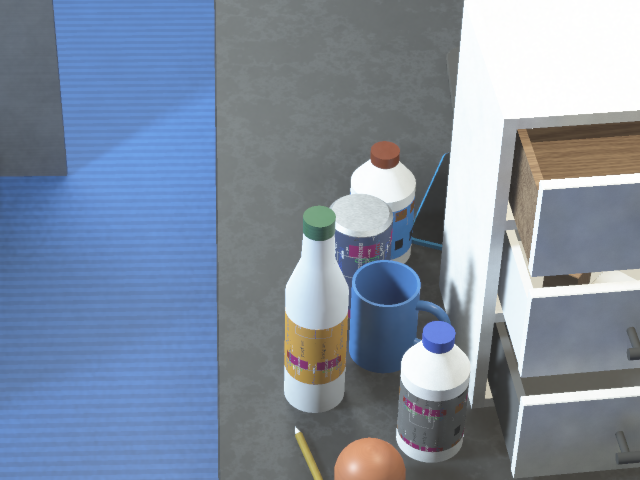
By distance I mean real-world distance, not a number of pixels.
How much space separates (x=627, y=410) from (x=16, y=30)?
144.4 cm

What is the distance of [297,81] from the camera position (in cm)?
226.0

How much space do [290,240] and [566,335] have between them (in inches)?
17.53

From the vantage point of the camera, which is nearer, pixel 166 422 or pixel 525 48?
pixel 525 48

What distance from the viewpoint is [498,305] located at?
1.794 meters

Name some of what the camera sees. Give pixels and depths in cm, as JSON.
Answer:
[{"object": "bottle", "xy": [316, 319], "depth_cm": 177.5}]

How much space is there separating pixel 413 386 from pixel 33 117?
1391 mm

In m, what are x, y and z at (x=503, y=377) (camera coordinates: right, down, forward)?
(0.175, 0.131, 1.807)

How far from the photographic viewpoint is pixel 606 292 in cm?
166.2

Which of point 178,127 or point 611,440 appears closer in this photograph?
point 611,440

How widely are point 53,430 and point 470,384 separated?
967mm

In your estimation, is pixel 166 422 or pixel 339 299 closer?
pixel 339 299

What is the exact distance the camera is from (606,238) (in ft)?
5.348

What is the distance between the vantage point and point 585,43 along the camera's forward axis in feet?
5.618

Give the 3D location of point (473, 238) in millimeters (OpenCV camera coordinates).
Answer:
(146, -1, 1798)

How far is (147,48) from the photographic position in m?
3.348

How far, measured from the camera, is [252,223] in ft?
6.784

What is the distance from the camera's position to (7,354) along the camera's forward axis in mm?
2779
